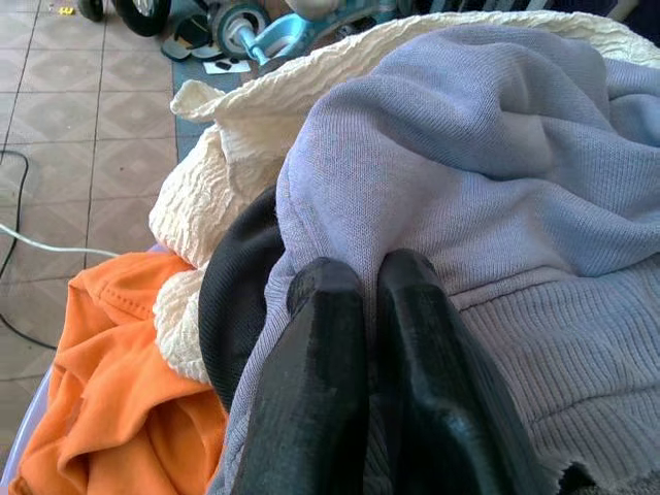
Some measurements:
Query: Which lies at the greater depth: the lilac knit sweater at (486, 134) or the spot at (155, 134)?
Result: spot at (155, 134)
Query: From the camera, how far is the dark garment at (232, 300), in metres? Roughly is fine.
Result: 0.11
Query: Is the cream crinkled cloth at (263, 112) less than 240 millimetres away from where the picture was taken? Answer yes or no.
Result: yes
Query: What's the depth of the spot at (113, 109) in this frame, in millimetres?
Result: 1054
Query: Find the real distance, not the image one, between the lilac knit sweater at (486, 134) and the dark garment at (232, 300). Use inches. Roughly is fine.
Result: 3
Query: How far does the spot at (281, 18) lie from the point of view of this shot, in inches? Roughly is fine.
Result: 44
